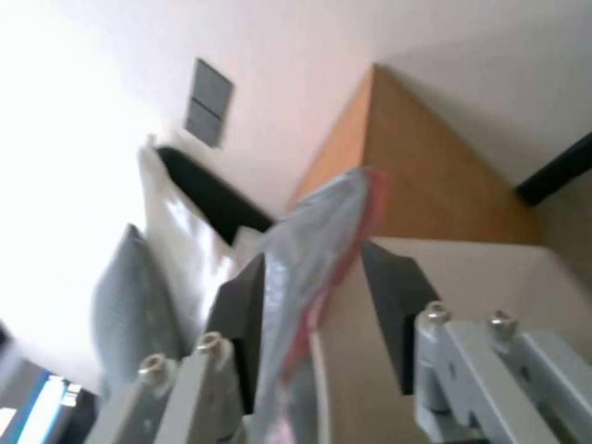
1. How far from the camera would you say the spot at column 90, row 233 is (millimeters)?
1317 mm
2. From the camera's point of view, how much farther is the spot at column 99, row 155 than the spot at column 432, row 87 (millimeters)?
400 mm
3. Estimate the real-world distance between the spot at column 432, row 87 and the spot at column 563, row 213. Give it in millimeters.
324 mm
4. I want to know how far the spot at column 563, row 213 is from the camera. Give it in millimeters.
586 mm
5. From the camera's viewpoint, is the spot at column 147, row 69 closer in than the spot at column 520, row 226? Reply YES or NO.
NO
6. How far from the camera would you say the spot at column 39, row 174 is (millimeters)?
1141 mm
